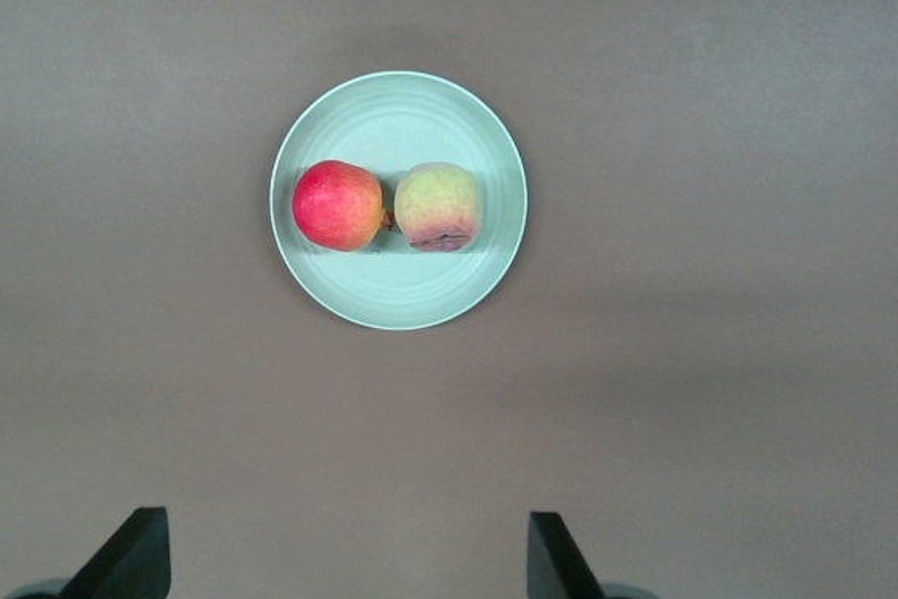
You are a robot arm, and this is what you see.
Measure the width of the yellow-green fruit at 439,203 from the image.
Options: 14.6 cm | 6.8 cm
6.8 cm
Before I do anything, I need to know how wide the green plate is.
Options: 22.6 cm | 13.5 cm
22.6 cm
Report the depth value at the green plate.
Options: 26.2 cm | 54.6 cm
54.6 cm
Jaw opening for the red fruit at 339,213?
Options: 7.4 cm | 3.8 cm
7.4 cm
